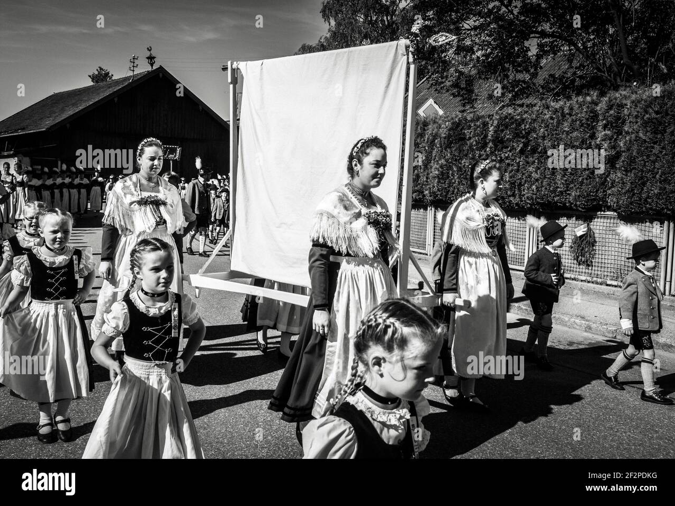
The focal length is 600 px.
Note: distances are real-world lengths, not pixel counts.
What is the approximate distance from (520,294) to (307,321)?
702cm

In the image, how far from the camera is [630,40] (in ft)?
44.7

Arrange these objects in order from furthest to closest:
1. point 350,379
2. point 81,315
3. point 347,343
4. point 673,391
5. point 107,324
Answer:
1. point 673,391
2. point 81,315
3. point 347,343
4. point 107,324
5. point 350,379

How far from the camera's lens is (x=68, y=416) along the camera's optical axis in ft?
14.4

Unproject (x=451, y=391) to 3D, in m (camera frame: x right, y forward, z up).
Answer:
(0.95, 4.97, -1.16)

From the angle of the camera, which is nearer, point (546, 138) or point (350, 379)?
point (350, 379)

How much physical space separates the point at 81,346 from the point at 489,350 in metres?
3.12

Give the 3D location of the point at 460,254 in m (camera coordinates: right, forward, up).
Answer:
(1.02, 4.95, -0.01)

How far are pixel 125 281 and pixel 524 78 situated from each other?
40.3ft

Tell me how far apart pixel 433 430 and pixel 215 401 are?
5.74 feet

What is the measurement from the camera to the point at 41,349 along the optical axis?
13.7ft

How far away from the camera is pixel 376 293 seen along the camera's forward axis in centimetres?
377

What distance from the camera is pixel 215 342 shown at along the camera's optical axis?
265 inches

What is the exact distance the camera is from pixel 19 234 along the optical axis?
579 cm

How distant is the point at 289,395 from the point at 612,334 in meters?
5.40

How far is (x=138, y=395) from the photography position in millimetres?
2989

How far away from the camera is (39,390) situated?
409 centimetres

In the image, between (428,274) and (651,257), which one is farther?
(428,274)

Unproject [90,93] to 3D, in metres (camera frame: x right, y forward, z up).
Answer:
(-14.78, 35.70, 9.51)

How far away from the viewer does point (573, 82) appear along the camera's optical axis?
14381mm

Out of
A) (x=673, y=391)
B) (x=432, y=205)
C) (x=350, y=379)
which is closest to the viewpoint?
(x=350, y=379)

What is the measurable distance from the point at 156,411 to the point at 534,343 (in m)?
4.97

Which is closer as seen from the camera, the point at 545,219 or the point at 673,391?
the point at 673,391
